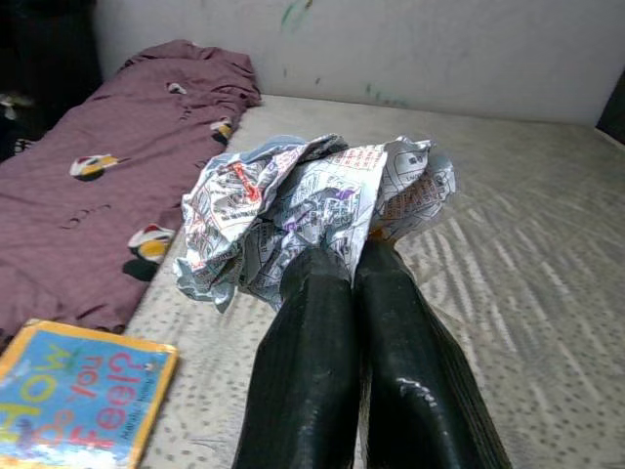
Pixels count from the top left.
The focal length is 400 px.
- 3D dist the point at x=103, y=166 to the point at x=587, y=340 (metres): 0.94
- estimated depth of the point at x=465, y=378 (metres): 0.06
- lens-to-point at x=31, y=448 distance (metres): 0.39
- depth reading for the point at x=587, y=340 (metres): 0.58
